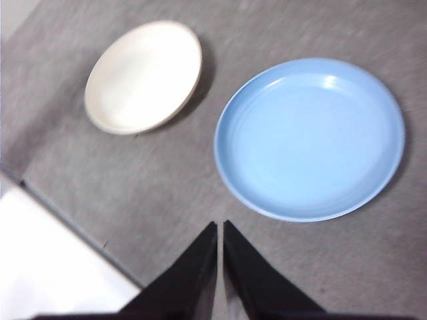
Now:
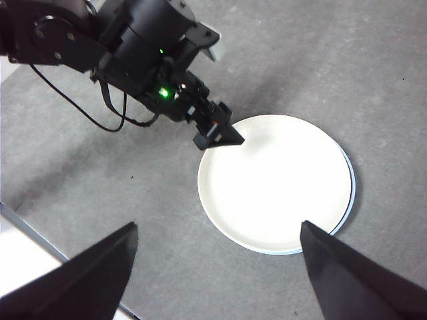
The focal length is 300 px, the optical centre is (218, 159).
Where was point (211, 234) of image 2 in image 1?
[222, 198]
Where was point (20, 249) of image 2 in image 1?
[26, 215]
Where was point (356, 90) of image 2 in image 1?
[406, 15]
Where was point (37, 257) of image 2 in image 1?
[42, 223]
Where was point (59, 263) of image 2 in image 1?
[64, 230]
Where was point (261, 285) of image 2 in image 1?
[280, 257]
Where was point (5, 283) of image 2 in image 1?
[12, 250]
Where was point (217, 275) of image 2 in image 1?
hidden
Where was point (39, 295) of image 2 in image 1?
on the gripper
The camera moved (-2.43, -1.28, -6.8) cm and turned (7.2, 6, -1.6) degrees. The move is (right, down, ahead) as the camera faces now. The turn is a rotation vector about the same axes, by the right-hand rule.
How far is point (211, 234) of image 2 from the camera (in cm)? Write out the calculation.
Same point in image 1: (222, 198)
Lens distortion: small
Corrected for the turn = (222, 198) rotated by (-7.2, -6, 1.6) degrees = (189, 237)
Shift in x = 189 - 211 = -22 px
Pixels from centre = 189 - 218 = -29 px
Depth = (focal length * move right - pixels from centre * move ahead) / shift = (300 * (-2.43) - (-29) * (-6.8)) / (-22) = (-729 - 197.2) / (-22) = -926.2 / (-22) = 42.1 cm
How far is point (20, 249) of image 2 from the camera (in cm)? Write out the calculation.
Same point in image 1: (26, 215)
Lens distortion: small
Corrected for the turn = (26, 215) rotated by (-7.2, -6, 1.6) degrees = (-31, 255)
Shift in x = -31 - 20 = -51 px
Pixels from centre = -31 - 218 = -249 px
Depth = (focal length * move right - pixels from centre * move ahead) / shift = (300 * (-2.43) - (-249) * (-6.8)) / (-51) = (-729 - 1693.2) / (-51) = -2422.2 / (-51) = 47.5 cm
